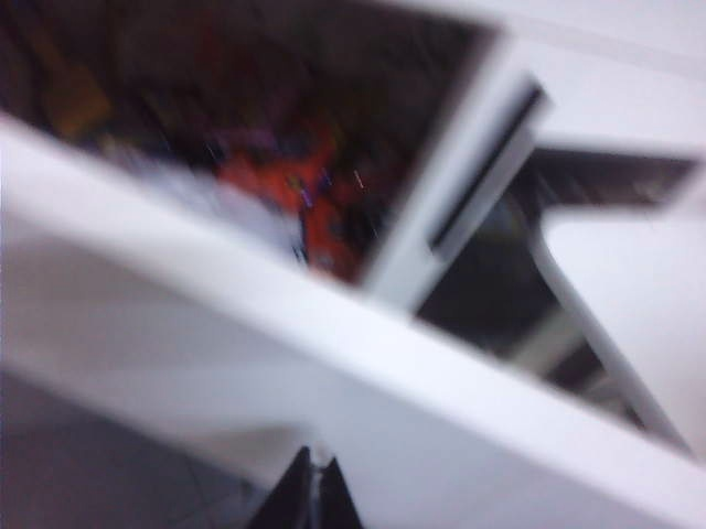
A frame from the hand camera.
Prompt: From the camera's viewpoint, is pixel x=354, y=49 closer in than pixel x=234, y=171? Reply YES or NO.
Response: NO

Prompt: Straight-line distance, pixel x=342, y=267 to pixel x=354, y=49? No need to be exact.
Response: approx. 38 cm

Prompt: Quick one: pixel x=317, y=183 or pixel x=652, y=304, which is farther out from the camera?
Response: pixel x=317, y=183

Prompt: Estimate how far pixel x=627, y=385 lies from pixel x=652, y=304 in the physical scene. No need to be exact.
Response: approx. 8 cm

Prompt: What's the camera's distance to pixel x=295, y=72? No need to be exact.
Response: approx. 74 cm

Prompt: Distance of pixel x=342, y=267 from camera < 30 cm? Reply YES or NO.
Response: NO

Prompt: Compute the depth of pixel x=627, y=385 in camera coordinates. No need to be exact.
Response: approx. 30 cm

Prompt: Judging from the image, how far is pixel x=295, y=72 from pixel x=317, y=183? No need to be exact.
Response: approx. 21 cm

